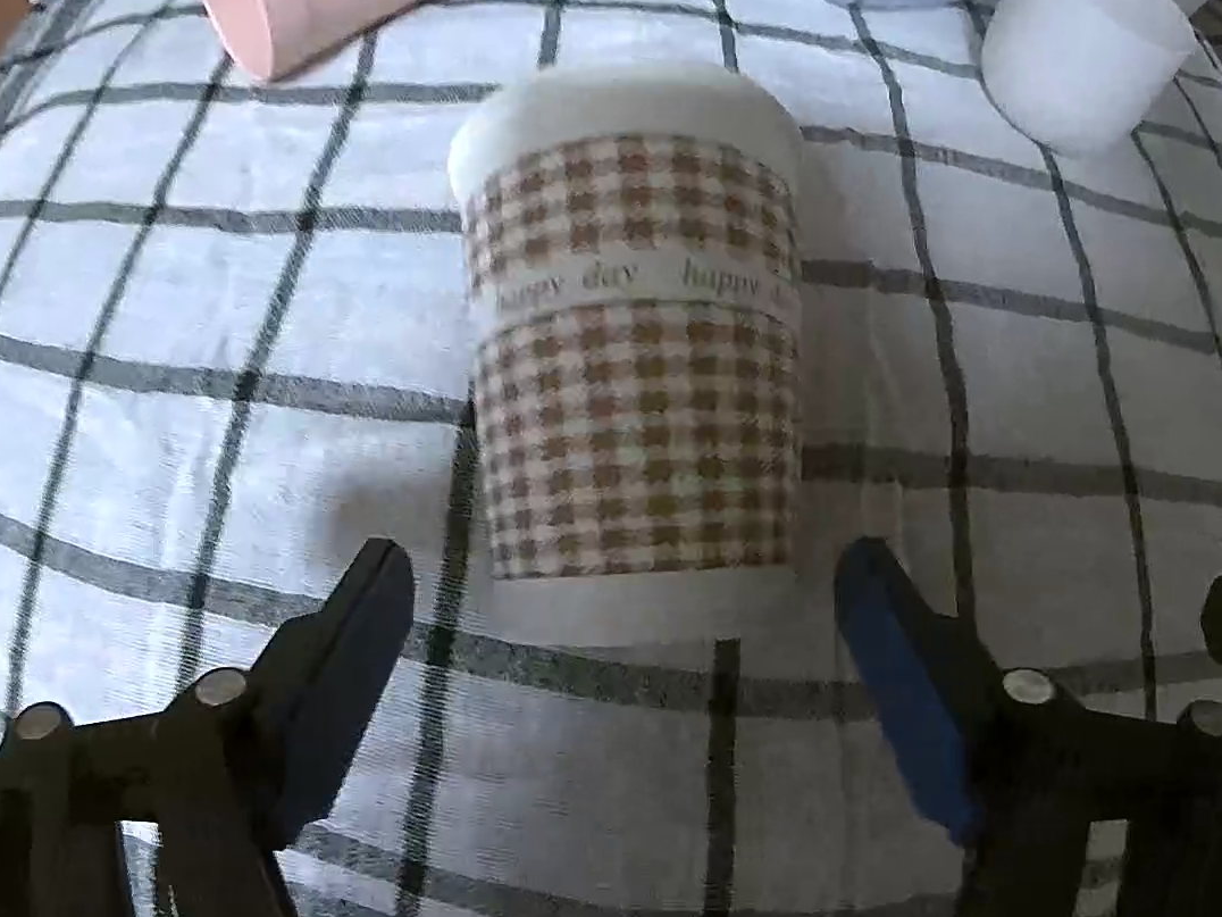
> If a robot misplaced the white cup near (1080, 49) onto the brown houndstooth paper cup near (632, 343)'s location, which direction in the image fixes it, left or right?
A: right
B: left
A
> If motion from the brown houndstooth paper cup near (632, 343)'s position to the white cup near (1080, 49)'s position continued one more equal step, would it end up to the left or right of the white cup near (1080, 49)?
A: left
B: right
B
